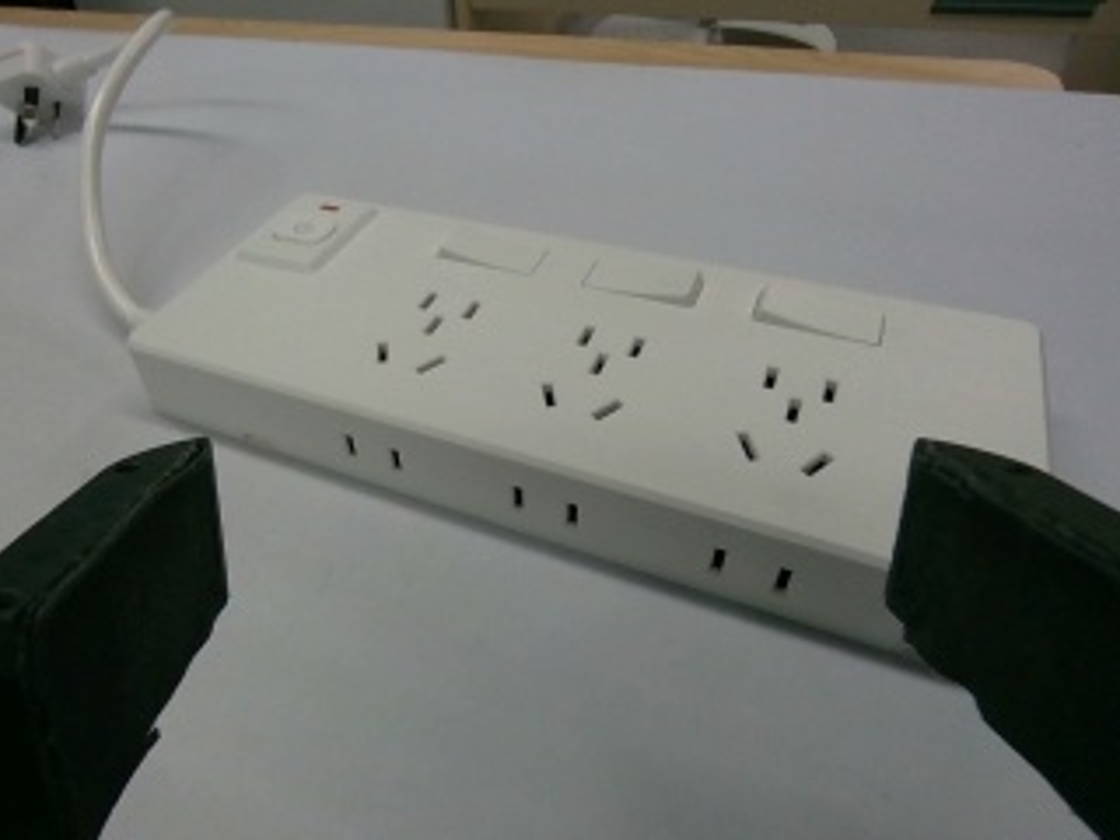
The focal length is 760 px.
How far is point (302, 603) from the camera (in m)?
0.17
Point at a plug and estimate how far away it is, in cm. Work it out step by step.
Position in the image: (36, 78)
Edges: (49, 50), (49, 131)
Size in pixels = 131 - 50 = 81 px
Actual size ≈ 3.5 cm
Depth = focal length * actual size / size in pixels = 760 * 3.5 / 81 = 32.8 cm
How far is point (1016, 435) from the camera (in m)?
0.16
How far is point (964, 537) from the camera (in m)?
0.08
